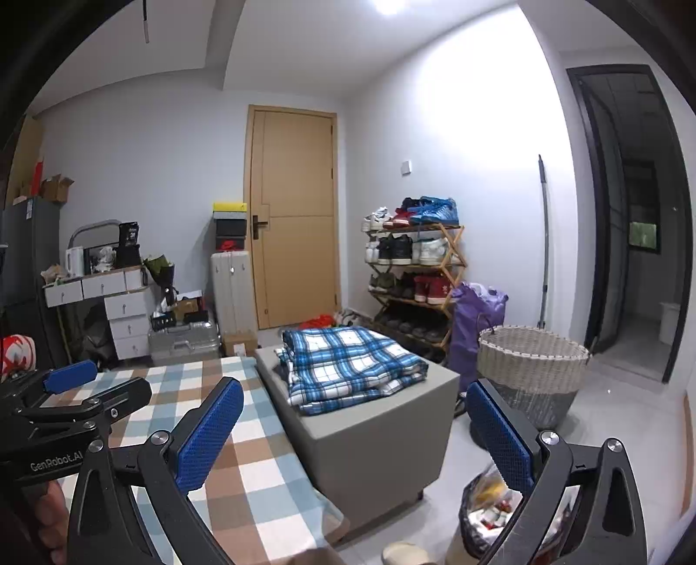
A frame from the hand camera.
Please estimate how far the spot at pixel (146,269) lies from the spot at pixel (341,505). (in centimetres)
189.9 cm
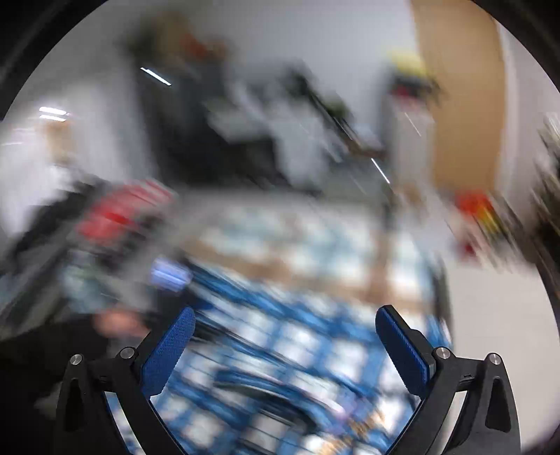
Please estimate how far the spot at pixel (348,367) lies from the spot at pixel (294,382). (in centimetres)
9.6 cm
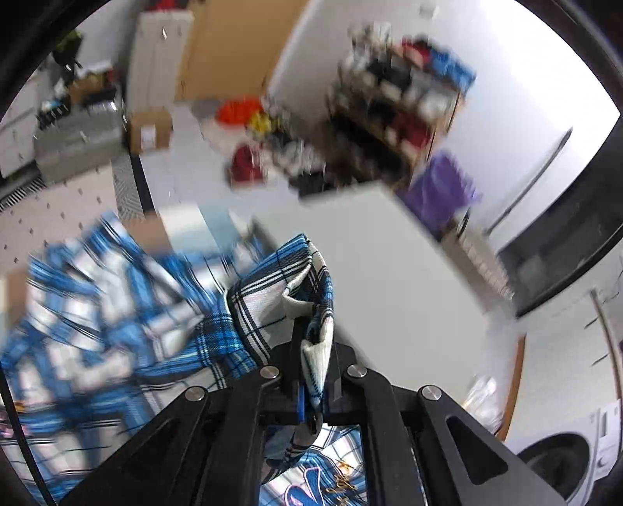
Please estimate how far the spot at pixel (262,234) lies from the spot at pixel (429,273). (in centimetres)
23.9 cm
